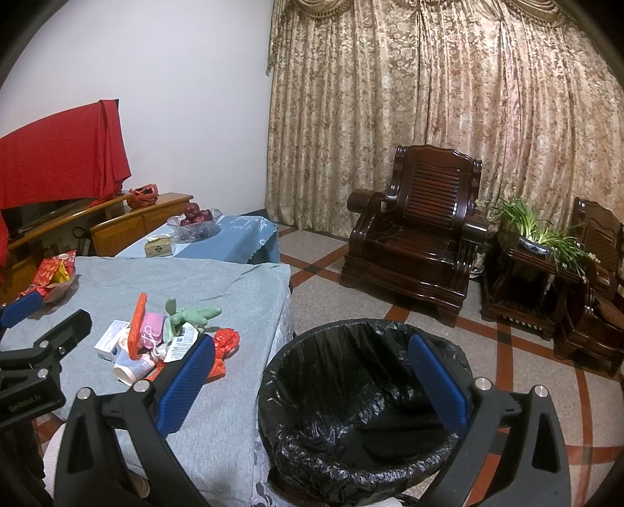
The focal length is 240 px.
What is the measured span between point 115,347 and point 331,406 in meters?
0.47

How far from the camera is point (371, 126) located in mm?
1864

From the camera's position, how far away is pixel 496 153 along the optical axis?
1277mm

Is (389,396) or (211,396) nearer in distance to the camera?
(211,396)

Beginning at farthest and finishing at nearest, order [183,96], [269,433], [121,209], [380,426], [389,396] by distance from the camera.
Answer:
[183,96]
[121,209]
[389,396]
[380,426]
[269,433]

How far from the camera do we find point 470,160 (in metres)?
1.35

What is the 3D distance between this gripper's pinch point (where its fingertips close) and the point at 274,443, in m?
0.21

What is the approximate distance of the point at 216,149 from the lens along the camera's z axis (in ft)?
6.62

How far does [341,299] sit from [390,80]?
6.145ft

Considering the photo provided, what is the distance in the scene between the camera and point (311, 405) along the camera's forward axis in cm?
40.7

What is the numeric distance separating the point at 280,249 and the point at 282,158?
113.3 centimetres

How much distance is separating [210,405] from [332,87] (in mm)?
2550

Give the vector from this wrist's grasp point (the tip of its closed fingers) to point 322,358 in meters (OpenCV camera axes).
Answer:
(0.018, 0.142, 0.311)

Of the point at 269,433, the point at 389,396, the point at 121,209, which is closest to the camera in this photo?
the point at 269,433

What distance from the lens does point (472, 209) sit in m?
1.39

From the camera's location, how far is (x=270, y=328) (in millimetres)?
452

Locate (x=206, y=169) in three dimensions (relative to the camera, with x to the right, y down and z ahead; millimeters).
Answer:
(-1011, -928, 2011)

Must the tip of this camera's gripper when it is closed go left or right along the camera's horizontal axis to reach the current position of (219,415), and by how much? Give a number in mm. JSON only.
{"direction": "left", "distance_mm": 139}

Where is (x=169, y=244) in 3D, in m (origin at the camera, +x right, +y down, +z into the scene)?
(-0.536, -0.080, 0.784)

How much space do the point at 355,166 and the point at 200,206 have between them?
5.026 ft

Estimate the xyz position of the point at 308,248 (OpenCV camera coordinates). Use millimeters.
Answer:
(-36, -158, 2164)

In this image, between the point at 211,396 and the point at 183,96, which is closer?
the point at 211,396

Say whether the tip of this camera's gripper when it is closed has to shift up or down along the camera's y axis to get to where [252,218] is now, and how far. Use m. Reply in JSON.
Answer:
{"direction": "up", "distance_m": 0.289}

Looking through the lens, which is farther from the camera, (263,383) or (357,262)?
(357,262)

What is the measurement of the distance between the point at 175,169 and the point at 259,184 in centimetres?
109.1

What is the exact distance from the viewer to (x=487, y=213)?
1.42m

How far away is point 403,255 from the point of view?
1.26 m
